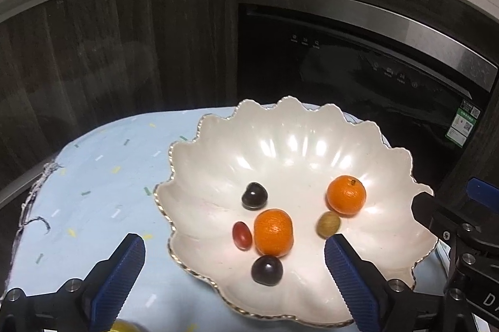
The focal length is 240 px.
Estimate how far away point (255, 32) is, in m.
0.513
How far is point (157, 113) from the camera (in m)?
0.416
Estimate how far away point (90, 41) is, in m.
0.348
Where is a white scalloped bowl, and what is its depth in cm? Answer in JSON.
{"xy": [296, 147], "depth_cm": 31.4}
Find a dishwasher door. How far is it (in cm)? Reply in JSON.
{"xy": [354, 69], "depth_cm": 39.7}
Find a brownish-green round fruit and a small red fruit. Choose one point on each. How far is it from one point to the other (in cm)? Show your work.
Brownish-green round fruit: at (329, 224), depth ≈ 21.7 cm
Small red fruit: at (241, 236), depth ≈ 22.1 cm
Difference in the image plane ≈ 8.7 cm
Depth difference = 22.1 - 21.7 = 0.4 cm
Straight-line distance = √(difference in the image plane² + depth difference²) = √(8.7² + 0.4²) = 8.7 cm
